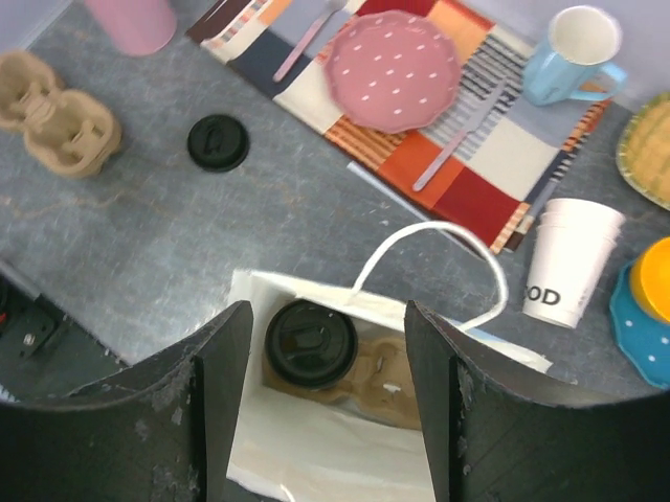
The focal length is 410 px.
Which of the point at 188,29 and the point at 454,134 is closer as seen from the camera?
the point at 454,134

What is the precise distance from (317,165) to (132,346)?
1.138ft

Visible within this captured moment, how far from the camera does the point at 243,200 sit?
0.571m

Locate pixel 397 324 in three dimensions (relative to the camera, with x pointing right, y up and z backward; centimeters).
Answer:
(5.1, -5.8, -32.5)

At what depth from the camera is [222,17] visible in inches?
24.84

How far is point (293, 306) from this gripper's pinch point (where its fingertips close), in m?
0.258

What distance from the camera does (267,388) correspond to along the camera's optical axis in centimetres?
46.9

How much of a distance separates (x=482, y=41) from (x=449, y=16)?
0.063 meters

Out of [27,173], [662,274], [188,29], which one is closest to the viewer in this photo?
[662,274]

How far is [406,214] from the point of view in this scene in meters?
0.563

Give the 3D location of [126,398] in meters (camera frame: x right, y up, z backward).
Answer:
(-0.033, -0.023, -0.064)

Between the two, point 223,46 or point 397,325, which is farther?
point 223,46

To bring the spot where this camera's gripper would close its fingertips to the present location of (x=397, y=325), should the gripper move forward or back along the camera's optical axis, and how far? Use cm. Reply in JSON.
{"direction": "forward", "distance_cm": 18.1}

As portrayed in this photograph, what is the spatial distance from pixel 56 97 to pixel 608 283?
781 mm

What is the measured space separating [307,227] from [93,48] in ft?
1.448

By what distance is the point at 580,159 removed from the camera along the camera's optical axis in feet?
1.887

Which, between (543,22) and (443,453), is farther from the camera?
(543,22)

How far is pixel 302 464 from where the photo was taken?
1.020 feet

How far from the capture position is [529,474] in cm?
6.1

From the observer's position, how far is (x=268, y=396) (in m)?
0.443

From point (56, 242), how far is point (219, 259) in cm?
23.2

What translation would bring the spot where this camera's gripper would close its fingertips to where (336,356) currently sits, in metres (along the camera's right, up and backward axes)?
(0.005, -0.076, -0.232)

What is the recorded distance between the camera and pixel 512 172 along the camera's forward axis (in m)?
0.568

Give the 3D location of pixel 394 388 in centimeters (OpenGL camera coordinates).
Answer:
(7.5, -16.7, -50.0)

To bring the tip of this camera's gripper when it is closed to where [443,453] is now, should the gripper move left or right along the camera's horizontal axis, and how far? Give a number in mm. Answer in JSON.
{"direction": "right", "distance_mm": 29}

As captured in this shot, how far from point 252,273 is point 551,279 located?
1.212ft

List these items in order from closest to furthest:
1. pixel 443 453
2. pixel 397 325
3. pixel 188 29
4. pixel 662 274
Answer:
pixel 443 453 < pixel 397 325 < pixel 662 274 < pixel 188 29
